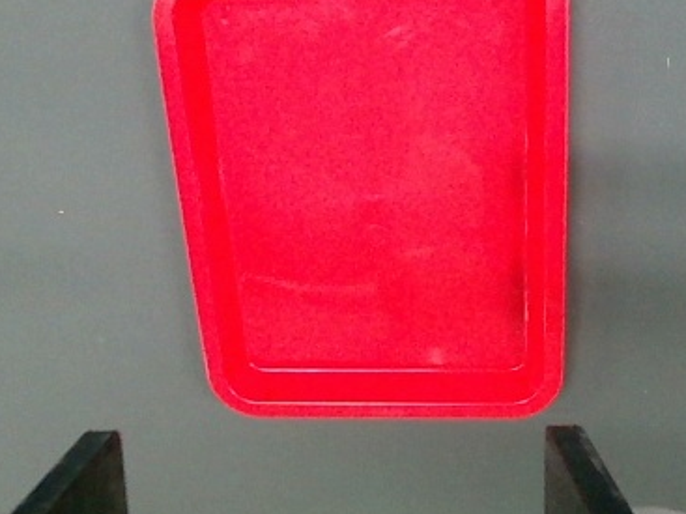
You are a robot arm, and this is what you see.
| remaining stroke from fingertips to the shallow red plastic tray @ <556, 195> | 326 mm |
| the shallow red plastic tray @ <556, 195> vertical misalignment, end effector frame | up: 39 mm |
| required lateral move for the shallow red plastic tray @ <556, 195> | right |
